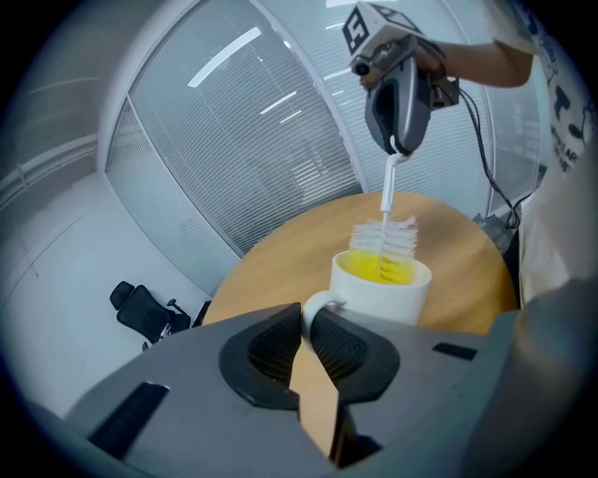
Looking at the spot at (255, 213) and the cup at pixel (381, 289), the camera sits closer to the cup at pixel (381, 289).
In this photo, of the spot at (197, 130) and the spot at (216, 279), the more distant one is the spot at (216, 279).
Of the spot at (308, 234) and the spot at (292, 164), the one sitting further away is the spot at (292, 164).
